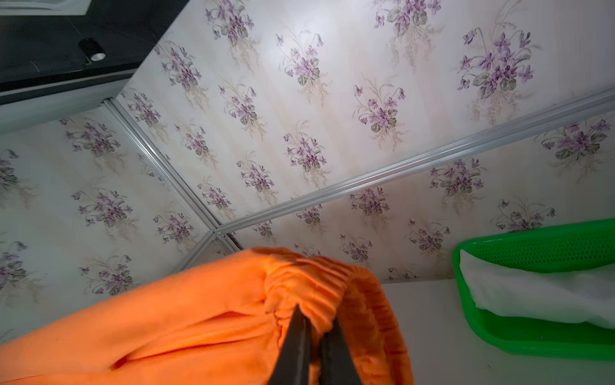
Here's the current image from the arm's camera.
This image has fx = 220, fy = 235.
At what distance from the camera does the basket at (532, 342) appear?
(A) 43.2cm
(B) 25.1cm
(C) 74.4cm
(D) 14.6cm
A
Need the farther of the point at (367, 226) and the point at (286, 348) from the camera.
(A) the point at (286, 348)
(B) the point at (367, 226)
B
Which object lies further away from the lens, the point at (482, 338) or the point at (169, 102)?
(A) the point at (482, 338)
(B) the point at (169, 102)
B
I want to know how far the point at (331, 213) is from the camera.
(A) 73.0cm
(B) 34.6cm
(C) 153.9cm
A
